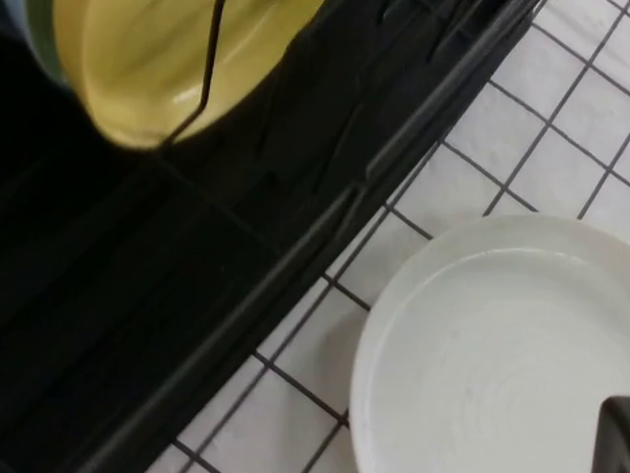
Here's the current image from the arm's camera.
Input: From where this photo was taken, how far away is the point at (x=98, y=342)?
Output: 32 cm
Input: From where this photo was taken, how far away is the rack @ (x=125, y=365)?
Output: 32 cm
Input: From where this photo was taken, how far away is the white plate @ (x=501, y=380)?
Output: 36 cm
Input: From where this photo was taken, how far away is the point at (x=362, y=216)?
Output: 37 cm
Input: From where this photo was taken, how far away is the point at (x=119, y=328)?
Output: 32 cm
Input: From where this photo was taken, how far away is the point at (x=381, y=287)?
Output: 36 cm
